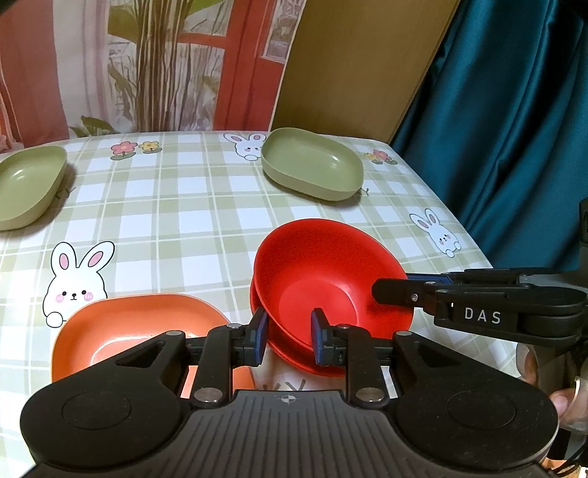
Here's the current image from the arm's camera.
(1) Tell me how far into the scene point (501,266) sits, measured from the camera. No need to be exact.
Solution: ~0.43 metres
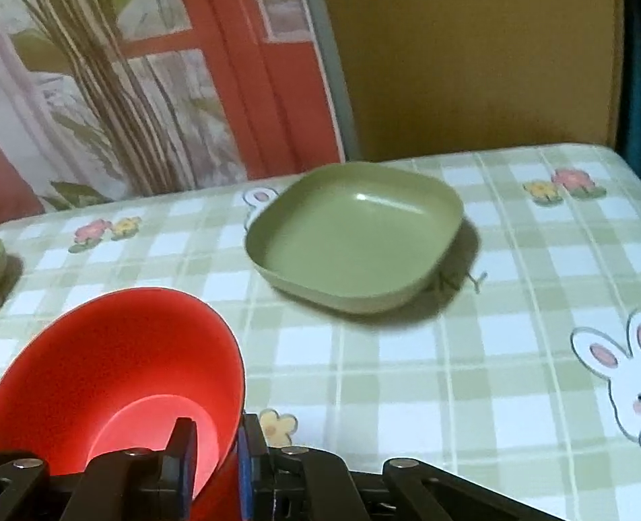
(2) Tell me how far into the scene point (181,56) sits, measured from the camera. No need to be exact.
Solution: ~0.44 metres
